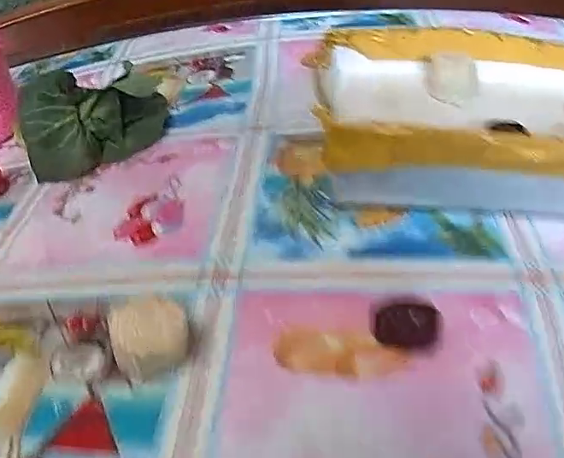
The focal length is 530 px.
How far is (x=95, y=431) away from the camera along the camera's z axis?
179 millimetres

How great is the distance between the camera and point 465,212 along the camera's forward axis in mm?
262

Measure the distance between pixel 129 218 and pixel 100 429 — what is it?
0.136 meters

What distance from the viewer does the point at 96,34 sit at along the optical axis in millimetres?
1197

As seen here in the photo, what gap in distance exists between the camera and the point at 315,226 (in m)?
0.262

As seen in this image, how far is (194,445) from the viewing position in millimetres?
172

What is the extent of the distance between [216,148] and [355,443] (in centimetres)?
22.3

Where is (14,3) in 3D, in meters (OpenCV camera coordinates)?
(-0.666, -0.634, 1.174)

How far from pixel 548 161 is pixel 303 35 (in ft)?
0.952

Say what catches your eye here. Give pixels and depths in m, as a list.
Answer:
- dark red date [406, 324]: 0.206 m
- yellow box [496, 155]: 0.231 m

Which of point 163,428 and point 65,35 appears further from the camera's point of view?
point 65,35

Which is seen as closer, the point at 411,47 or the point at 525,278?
the point at 525,278

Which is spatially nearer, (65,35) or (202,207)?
(202,207)

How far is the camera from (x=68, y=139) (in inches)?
13.20

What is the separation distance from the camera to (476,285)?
220mm

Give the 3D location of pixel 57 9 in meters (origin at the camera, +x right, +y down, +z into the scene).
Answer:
(-0.525, -0.572, 1.144)

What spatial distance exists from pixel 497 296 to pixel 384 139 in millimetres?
85

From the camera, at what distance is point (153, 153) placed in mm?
345
